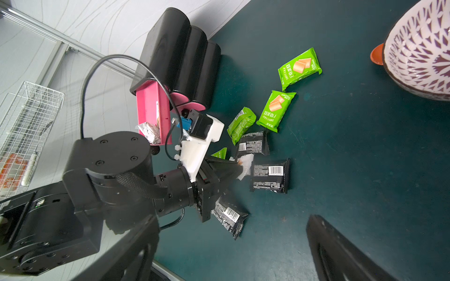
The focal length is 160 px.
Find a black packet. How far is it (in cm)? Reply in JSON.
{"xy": [271, 174], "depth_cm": 28.0}
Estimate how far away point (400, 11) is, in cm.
22.8
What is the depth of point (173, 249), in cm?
43.0
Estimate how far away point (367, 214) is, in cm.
19.6
